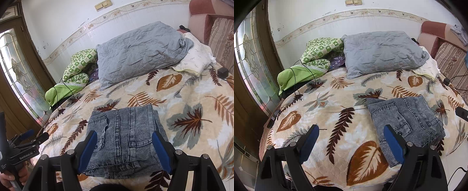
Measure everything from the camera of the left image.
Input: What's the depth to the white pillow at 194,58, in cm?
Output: It's roughly 37.2 cm from the lens.
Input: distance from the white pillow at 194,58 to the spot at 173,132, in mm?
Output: My estimate is 401 mm.
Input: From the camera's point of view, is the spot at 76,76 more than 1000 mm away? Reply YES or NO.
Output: NO.
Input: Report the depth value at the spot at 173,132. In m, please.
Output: Estimated at 0.225 m.
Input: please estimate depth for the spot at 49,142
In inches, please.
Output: I'd say 16.8 in.
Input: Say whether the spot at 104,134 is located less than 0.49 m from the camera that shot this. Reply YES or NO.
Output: YES.
